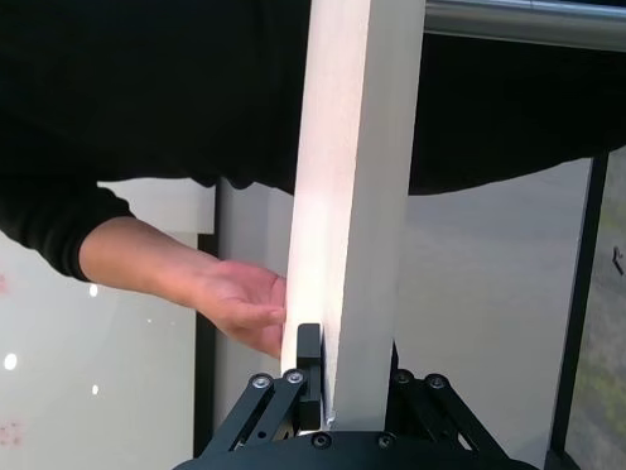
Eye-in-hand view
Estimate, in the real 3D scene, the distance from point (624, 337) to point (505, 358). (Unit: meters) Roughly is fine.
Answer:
0.31 m
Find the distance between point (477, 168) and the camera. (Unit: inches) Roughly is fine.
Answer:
25 in
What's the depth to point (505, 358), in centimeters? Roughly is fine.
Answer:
138 cm
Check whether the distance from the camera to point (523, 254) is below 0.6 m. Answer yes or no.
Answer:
no
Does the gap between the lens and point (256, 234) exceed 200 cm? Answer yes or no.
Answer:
no
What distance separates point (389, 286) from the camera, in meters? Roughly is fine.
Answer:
0.14 m
